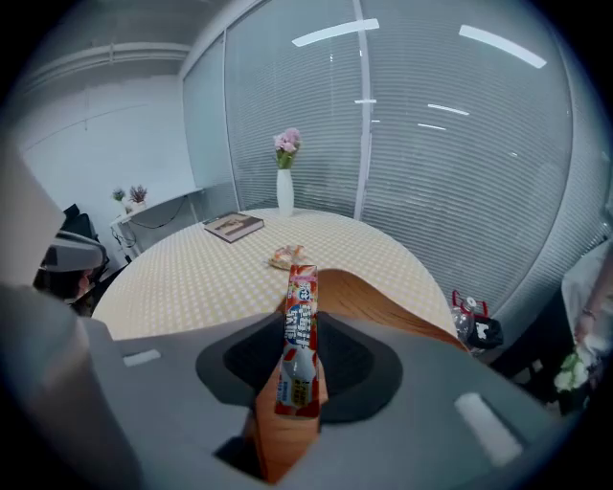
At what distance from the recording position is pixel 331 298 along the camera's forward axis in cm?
20.7

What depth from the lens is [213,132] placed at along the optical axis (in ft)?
3.41

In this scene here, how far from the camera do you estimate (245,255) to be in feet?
1.32

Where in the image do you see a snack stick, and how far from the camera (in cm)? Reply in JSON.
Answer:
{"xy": [299, 329], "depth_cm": 10.5}

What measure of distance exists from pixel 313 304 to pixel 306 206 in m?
0.83

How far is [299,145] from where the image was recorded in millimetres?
490

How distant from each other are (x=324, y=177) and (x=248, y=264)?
621 mm

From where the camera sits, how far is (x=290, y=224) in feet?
1.89

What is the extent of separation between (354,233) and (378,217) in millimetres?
281

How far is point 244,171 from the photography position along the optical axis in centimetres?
106.3

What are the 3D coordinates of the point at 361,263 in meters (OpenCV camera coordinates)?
(0.146, 0.055, 0.356)

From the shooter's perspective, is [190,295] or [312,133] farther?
[312,133]

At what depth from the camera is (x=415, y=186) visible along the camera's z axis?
521mm

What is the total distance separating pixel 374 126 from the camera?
0.50 metres

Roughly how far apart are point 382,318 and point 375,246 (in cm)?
27.9

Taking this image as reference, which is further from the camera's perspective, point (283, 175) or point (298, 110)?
point (298, 110)

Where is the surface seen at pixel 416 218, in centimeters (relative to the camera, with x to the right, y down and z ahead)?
(52.1, -11.0, 57.6)

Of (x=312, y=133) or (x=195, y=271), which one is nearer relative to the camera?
(x=195, y=271)
